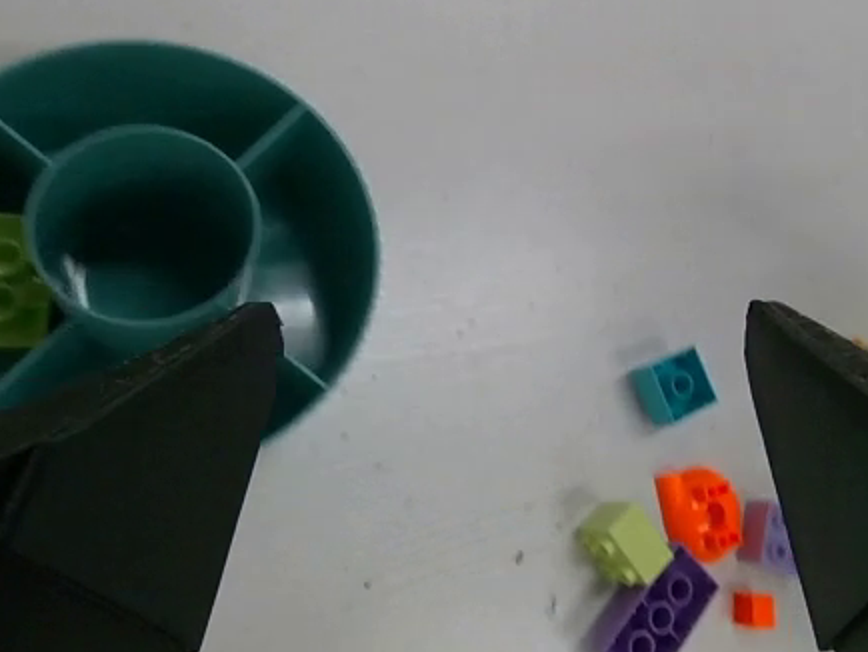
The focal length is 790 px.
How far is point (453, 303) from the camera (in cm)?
38.7
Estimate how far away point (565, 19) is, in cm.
47.0
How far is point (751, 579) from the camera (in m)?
0.407
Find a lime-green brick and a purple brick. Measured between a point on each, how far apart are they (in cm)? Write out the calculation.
Lime-green brick: at (633, 553), depth ≈ 35.2 cm
Purple brick: at (645, 623), depth ≈ 35.7 cm
Difference in the image plane ≈ 3.5 cm
Depth difference = 35.7 - 35.2 = 0.5 cm
Straight-line distance = sqrt(difference in the image plane^2 + depth difference^2) = sqrt(3.5^2 + 0.5^2) = 3.5 cm
